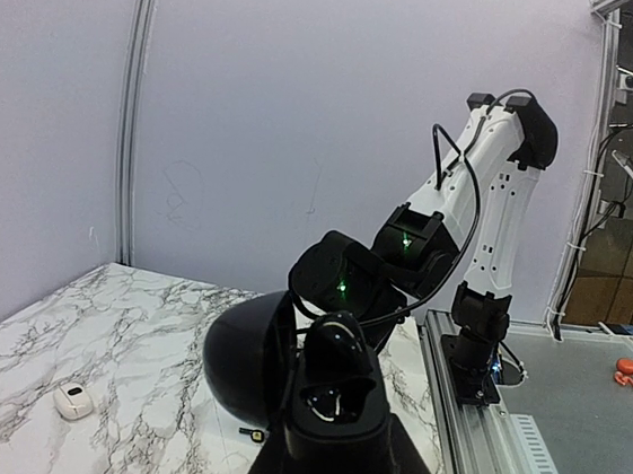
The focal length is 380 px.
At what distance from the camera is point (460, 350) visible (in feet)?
1.813

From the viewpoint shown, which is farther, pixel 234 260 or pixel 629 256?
pixel 629 256

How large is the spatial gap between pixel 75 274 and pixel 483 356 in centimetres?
80.1

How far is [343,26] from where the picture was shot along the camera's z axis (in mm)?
672

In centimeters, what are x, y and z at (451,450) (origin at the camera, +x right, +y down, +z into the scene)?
(16.1, 26.0, 39.2)

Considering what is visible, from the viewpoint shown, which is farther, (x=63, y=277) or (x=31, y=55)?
(x=63, y=277)

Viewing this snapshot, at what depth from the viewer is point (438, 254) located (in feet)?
1.190

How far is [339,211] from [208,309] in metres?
0.321

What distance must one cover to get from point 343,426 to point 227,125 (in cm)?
77.2

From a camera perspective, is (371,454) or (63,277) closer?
(371,454)

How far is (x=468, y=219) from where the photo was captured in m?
0.397

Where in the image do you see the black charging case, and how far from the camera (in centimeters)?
[334, 388], 7.9 centimeters

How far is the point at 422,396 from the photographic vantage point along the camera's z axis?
1.613 ft

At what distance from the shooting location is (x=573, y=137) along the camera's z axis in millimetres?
640

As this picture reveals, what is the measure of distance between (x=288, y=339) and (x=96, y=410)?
0.431 m

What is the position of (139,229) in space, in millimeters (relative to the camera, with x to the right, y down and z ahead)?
(-432, -17, 864)

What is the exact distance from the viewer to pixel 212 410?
42.8cm

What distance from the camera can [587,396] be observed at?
19.15 inches
